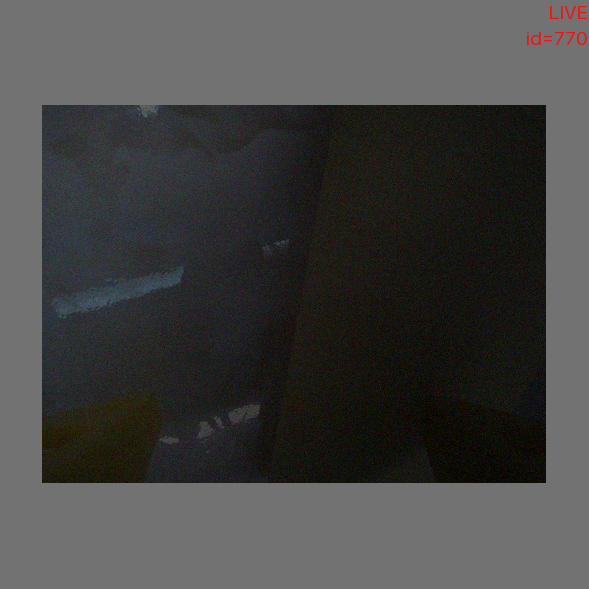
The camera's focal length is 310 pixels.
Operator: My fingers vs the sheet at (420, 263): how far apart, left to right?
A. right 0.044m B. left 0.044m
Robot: A.
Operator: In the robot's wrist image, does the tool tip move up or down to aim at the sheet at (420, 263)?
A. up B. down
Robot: A.
